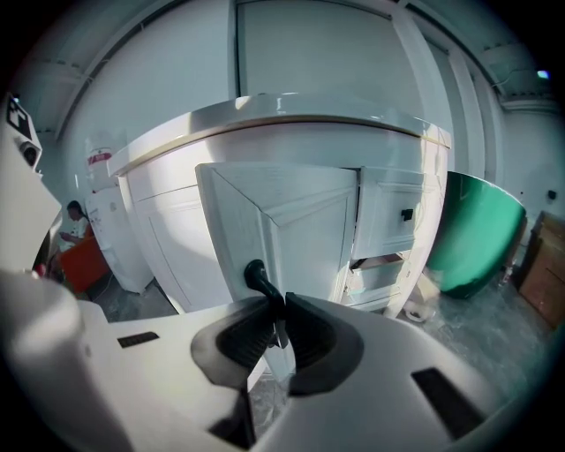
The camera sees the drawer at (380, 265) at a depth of 13.5 in.
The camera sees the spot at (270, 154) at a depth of 9.0 in.
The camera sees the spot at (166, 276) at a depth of 13.4 in.
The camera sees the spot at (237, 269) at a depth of 3.8 in.
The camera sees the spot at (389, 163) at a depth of 8.9 in.
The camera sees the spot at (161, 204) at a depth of 10.1 in.
